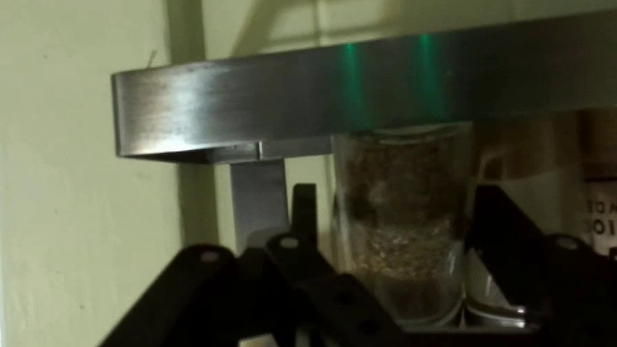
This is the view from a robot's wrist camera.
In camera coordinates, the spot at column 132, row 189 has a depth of 22 cm.
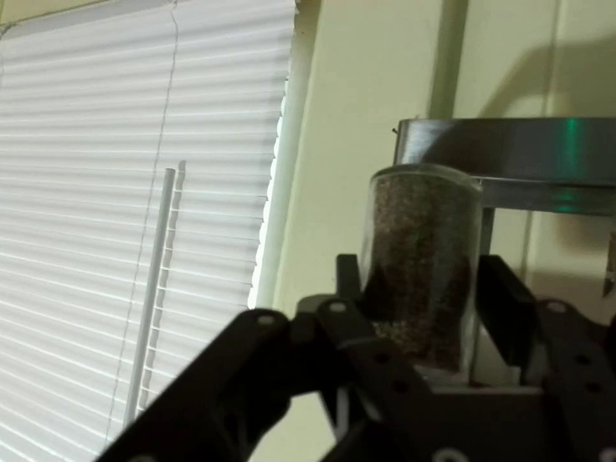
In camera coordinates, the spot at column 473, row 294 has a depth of 15 cm.
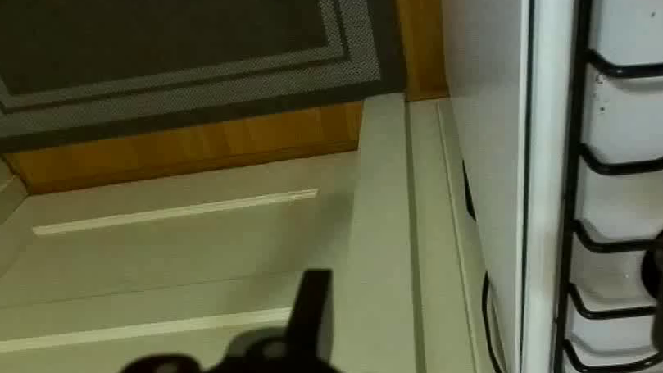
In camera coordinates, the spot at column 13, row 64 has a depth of 142 cm.
